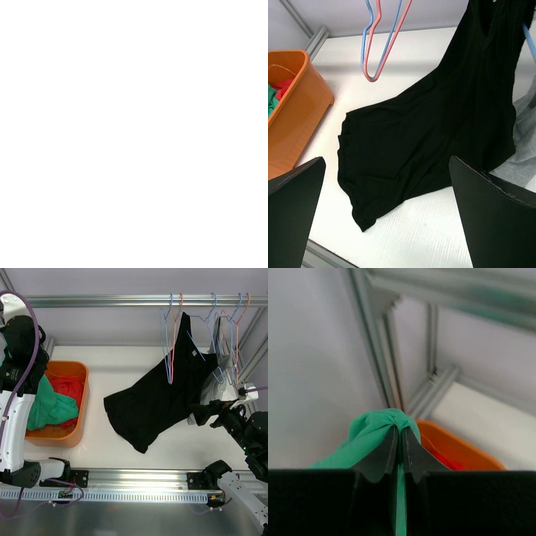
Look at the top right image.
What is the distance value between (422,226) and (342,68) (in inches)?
23.86

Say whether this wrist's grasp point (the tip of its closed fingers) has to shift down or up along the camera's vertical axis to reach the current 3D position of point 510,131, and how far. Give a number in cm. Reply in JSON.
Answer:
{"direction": "up", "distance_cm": 2.4}

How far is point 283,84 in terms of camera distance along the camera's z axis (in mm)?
682

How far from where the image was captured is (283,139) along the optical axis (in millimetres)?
544

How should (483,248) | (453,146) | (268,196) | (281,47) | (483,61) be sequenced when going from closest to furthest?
(268,196) < (483,248) < (483,61) < (453,146) < (281,47)

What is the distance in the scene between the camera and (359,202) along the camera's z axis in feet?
1.582

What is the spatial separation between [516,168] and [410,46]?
0.506m

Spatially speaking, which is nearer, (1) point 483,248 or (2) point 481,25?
(1) point 483,248

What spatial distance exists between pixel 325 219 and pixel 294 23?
83.9cm

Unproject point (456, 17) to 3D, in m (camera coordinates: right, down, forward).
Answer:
(0.167, -0.365, 0.692)

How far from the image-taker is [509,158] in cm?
38.3

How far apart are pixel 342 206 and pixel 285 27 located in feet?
2.609

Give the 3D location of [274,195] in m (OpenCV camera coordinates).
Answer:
(-0.051, 0.024, 0.083)

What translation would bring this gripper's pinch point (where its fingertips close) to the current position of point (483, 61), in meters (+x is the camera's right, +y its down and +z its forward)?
(0.118, -0.114, 0.144)

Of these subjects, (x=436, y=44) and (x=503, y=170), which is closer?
(x=503, y=170)

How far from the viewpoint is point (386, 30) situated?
0.819 metres

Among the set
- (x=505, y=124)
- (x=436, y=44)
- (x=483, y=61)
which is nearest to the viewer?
(x=483, y=61)

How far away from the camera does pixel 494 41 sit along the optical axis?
0.264 meters

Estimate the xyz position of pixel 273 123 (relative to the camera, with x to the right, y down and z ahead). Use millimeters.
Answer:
(-311, -25, 506)

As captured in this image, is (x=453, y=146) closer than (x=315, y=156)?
Yes

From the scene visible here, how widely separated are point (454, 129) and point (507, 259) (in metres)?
0.400

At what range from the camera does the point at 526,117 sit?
0.336 m

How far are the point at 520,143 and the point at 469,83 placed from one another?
5.01 inches

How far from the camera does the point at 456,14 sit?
68.4 cm

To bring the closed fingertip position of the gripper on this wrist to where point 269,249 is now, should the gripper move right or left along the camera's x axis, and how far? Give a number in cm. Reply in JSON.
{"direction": "left", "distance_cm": 4.0}

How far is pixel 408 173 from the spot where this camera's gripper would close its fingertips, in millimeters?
335

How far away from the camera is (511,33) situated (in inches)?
9.55
